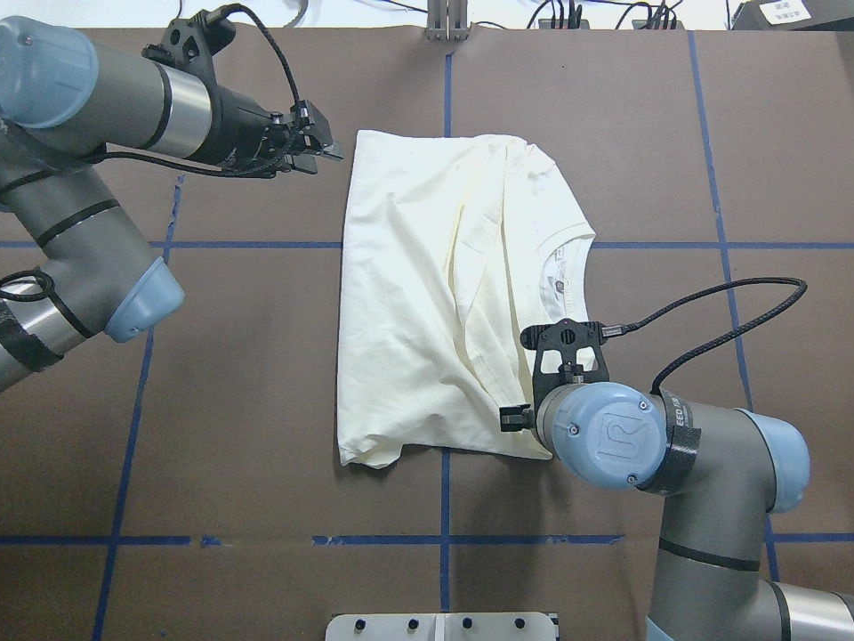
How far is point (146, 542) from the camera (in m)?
0.754
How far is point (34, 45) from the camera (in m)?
0.429
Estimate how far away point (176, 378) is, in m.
0.824
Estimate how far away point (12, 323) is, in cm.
50.5
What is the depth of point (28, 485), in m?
0.773
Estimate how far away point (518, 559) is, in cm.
74.7
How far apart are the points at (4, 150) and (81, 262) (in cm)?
10.1
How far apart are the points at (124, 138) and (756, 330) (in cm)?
78.4
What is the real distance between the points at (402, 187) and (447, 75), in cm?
24.2
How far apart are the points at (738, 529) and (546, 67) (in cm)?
80.3
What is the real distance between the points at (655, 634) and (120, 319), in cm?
51.1
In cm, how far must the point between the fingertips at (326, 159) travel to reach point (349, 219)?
17.3
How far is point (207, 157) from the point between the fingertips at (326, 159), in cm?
17.4
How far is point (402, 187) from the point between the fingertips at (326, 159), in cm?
18.2
